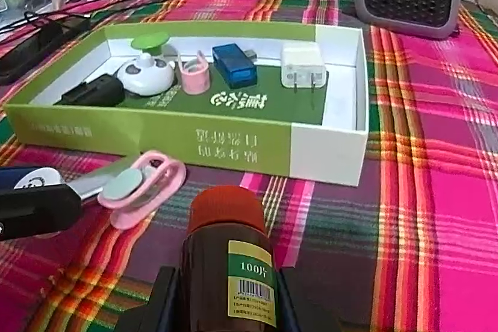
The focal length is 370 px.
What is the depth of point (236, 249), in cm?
10.5
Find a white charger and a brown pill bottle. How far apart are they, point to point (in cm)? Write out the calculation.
White charger: pixel (301, 58), depth ≈ 25.8 cm
Brown pill bottle: pixel (224, 322), depth ≈ 8.9 cm
Difference in the image plane ≈ 13.9 cm
Depth difference = 25.8 − 8.9 = 16.9 cm
Distance = √(difference in the image plane² + depth difference²) = √(13.9² + 16.9²) = 21.9 cm
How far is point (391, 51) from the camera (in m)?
0.31
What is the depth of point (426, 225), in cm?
16.4
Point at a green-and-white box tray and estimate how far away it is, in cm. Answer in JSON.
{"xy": [230, 140], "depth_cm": 19.0}
